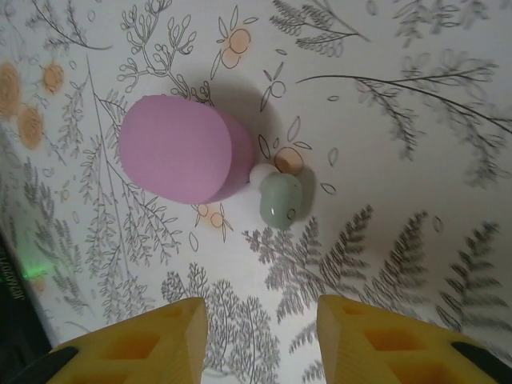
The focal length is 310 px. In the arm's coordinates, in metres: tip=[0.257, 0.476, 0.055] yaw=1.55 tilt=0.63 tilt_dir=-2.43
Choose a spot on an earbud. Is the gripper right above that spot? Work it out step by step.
Earbud: pixel (280, 188)
Where the gripper would land: (302, 280)
Error right in the picture ~ -0.003 m
Error up in the picture ~ 0.037 m
Picture right, in the arm's axes = (cos(yaw), sin(yaw)) = (cos(1.55), sin(1.55)) = (0.021, 1.000)
Picture up, in the arm's axes = (-sin(yaw), cos(yaw)) = (-1.000, 0.021)
Move = error right * picture right + error up * picture up = -0.003 * (0.021, 1.000) + 0.037 * (-1.000, 0.021) = (-0.037, -0.002) m
Target = tip + move = (0.257, 0.476) + (-0.037, -0.002) = (0.220, 0.474) m
Length of the move = sqrt((-0.037)**2 + (-0.002)**2) = 0.037 m
Lined up (within 0.02 m)? 0.037 >= 0.02, so no
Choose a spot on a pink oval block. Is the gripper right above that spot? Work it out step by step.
Pink oval block: pixel (186, 151)
Where the gripper would land: (302, 280)
Error right in the picture ~ -0.036 m
Error up in the picture ~ 0.052 m
Picture right, in the arm's axes = (cos(yaw), sin(yaw)) = (cos(1.55), sin(1.55)) = (0.021, 1.000)
Picture up, in the arm's axes = (-sin(yaw), cos(yaw)) = (-1.000, 0.021)
Move = error right * picture right + error up * picture up = -0.036 * (0.021, 1.000) + 0.052 * (-1.000, 0.021) = (-0.053, -0.035) m
Target = tip + move = (0.257, 0.476) + (-0.053, -0.035) = (0.204, 0.441) m
Length of the move = sqrt((-0.053)**2 + (-0.035)**2) = 0.064 m
Lined up (within 0.02 m)? 0.064 >= 0.02, so no
